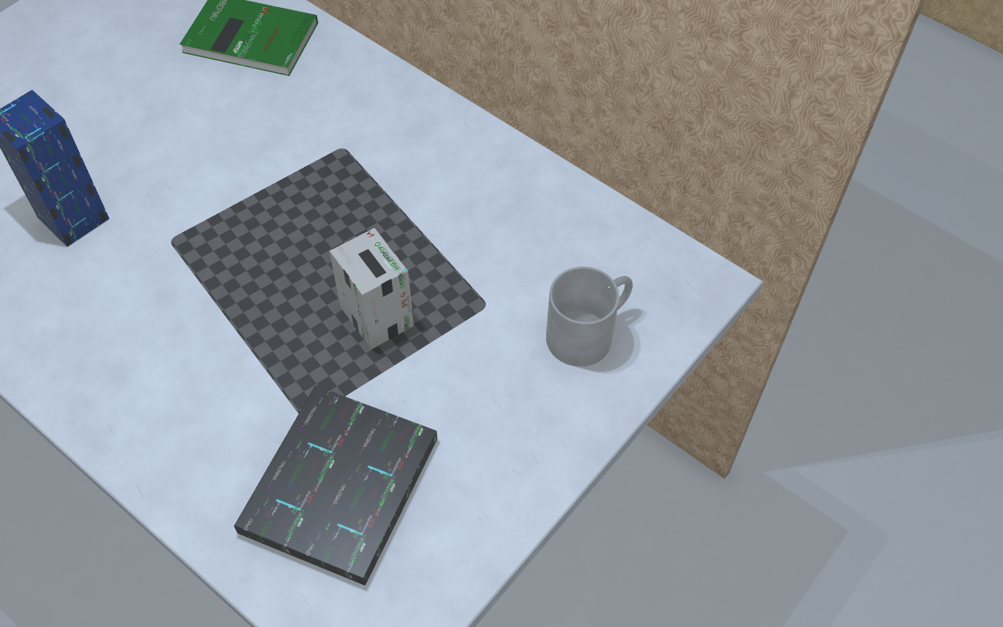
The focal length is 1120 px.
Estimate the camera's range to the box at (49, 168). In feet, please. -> Around 4.5 ft.
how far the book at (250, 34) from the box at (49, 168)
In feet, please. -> Around 1.4 ft.
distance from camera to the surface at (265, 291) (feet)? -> Around 4.8 ft.
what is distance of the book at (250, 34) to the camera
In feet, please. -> Around 5.6 ft.
